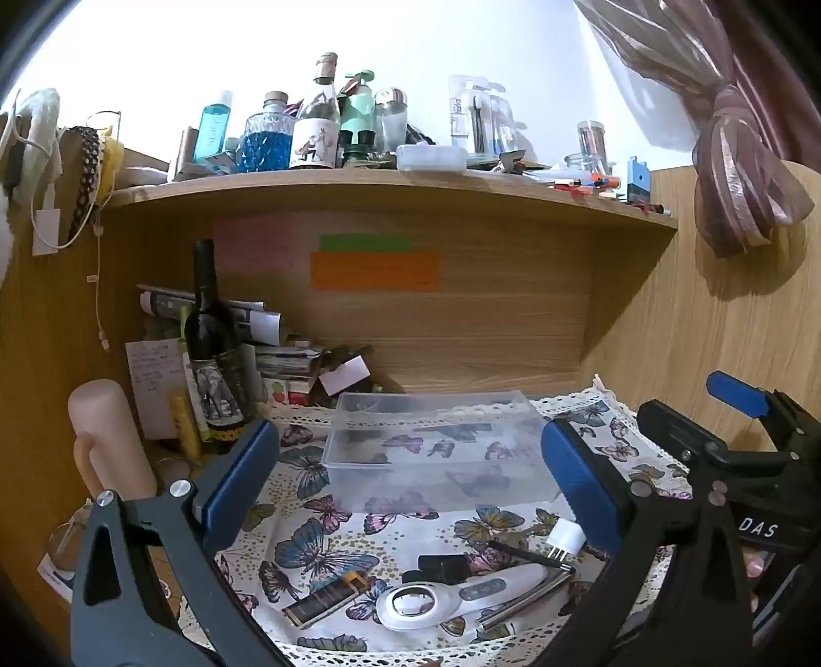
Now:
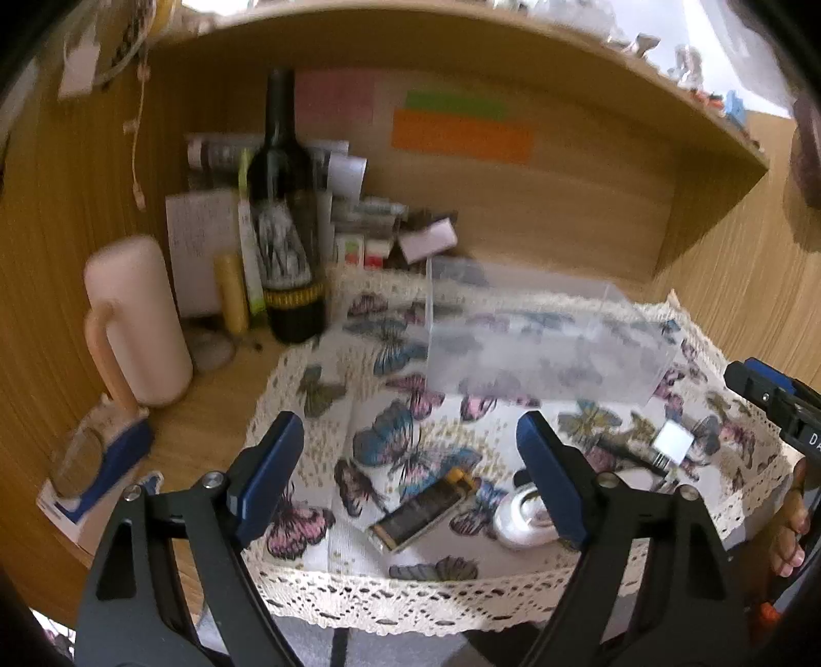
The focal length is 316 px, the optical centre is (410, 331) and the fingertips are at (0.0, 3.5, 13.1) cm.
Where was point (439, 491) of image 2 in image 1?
[337, 587]
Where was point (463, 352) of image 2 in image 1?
[374, 474]
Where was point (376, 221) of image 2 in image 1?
[294, 367]
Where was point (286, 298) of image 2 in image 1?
[225, 433]
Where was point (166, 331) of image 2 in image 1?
[134, 456]
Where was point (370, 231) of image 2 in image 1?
[290, 375]
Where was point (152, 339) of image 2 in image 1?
[124, 462]
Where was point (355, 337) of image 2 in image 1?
[284, 464]
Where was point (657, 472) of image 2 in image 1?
[553, 565]
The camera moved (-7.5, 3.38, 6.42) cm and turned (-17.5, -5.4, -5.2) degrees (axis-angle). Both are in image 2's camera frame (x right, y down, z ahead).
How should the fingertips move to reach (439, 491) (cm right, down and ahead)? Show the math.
In image 1: (337, 587)
Lens distortion: too large to triangulate
Depth by eye ≈ 18.8 cm
Right of the camera ≈ 1.9 cm
Down from the camera ≈ 10.6 cm
Offset = (right, down, depth) - fingertips = (1.9, 10.6, 18.8) - (0.0, 3.5, 13.1) = (1.9, 7.1, 5.7) cm
Between the fingers? no
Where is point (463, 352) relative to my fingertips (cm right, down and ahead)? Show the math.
In image 1: (374, 474)
Lens distortion: too large to triangulate
Depth by eye ≈ 24.7 cm
Right of the camera = (x - centre x) · depth / focal length = (463 - 410) · 24.7 / 316 = 4.1 cm
Down from the camera = (y - centre y) · depth / focal length = (352 - 331) · 24.7 / 316 = 1.6 cm
Offset = (right, down, depth) - fingertips = (4.1, 1.6, 24.7) - (0.0, 3.5, 13.1) = (4.1, -1.9, 11.6) cm
Between the fingers? no
